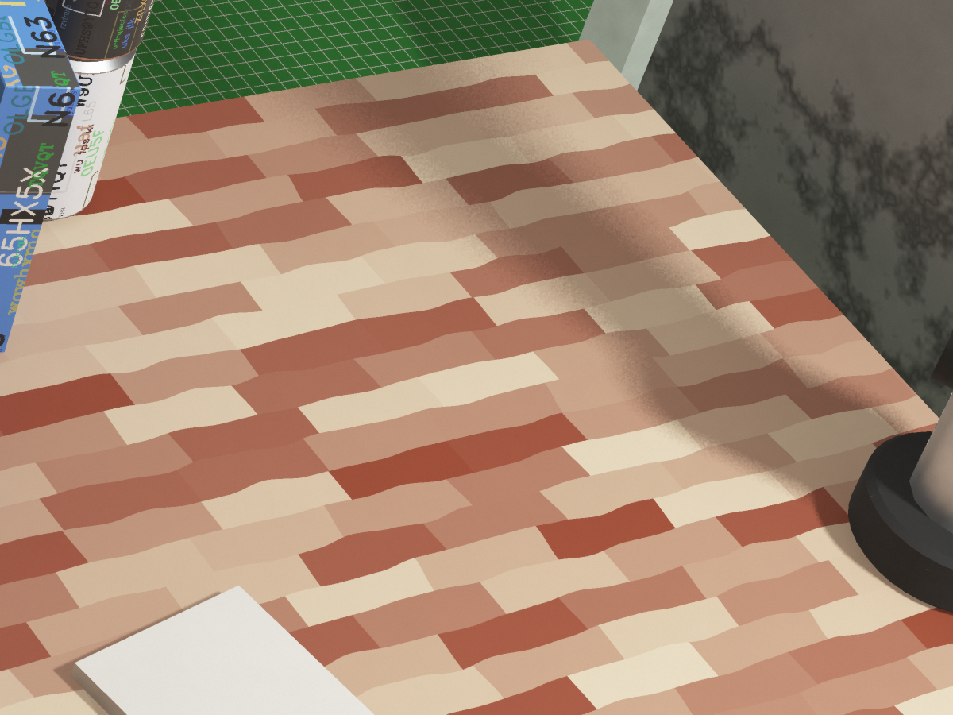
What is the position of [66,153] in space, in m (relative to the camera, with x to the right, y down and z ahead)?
(-0.219, -0.109, 2.086)

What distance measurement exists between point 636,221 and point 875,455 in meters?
0.24

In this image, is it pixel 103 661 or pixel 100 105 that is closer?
pixel 103 661

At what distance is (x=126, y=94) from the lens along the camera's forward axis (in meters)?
3.44

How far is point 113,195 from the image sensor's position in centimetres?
215.6

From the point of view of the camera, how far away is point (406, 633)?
1.96 metres

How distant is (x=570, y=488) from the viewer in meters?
2.08

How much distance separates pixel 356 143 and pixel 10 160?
0.36 meters

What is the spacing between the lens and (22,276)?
199.4cm

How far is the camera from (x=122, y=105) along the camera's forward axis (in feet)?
11.24

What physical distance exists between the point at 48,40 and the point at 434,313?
319mm

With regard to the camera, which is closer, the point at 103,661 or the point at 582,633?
the point at 103,661

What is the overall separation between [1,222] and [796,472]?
0.47 m

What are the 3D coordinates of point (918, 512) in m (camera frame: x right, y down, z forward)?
(0.238, 0.083, 2.096)

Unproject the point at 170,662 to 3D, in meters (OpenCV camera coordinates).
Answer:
(-0.147, 0.147, 1.878)

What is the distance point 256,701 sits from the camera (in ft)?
6.15

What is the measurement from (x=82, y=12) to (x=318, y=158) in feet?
0.82

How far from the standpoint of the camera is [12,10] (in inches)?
76.83

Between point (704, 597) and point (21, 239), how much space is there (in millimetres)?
402

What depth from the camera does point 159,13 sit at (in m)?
3.55

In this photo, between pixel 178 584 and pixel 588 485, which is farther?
pixel 588 485
